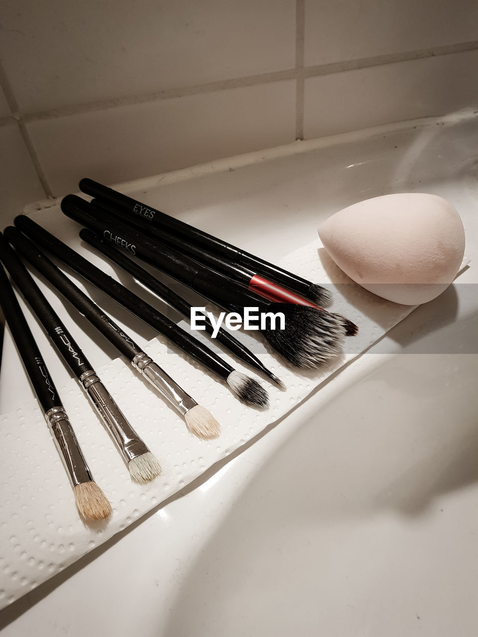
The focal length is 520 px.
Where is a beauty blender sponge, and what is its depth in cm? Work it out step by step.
Position in the image: (398, 245)
Opposite edges: (318, 234), (462, 252)
Apparent size = √((462 − 318)² + (252 − 234)²) = 145 px
Physical size ≈ 6.3 cm
Distance = focal length × physical size / apparent size = 520 × 6.3 / 145 = 22.6 cm
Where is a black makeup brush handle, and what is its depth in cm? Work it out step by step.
Position in the image: (195, 236)
Opposite edges: (81, 182), (308, 289)
Apparent size = √((308 − 81)² + (289 − 182)²) = 251 px
Physical size ≈ 12.6 cm
Distance = focal length × physical size / apparent size = 520 × 12.6 / 251 = 26.1 cm
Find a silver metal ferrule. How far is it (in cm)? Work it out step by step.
Position in the image: (113, 417)
Opposite edges: (84, 372), (138, 455)
Apparent size = √((138 − 84)² + (455 − 372)²) = 99 px
Physical size ≈ 3.9 cm
Distance = focal length × physical size / apparent size = 520 × 3.9 / 99 = 20.5 cm
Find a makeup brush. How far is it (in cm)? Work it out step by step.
Position in the image: (301, 320)
Opposite edges: (61, 203), (337, 351)
Apparent size = √((337 − 61)² + (351 − 203)²) = 313 px
Physical size ≈ 14.0 cm
Distance = focal length × physical size / apparent size = 520 × 14.0 / 313 = 23.3 cm
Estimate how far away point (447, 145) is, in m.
0.32
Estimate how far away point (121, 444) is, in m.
0.20
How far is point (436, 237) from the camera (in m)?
0.22
